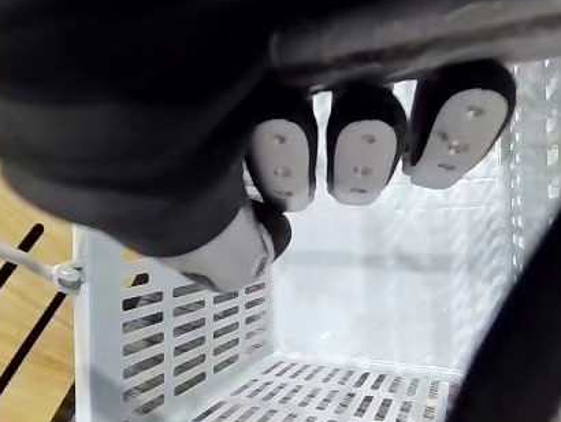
the point at (177,258) z distance from camera: 90 mm
straight-line distance the point at (439,281) to the point at (177,258): 333 mm
the point at (214,245) camera range: 92 mm
the point at (528,366) distance to camera: 46 mm
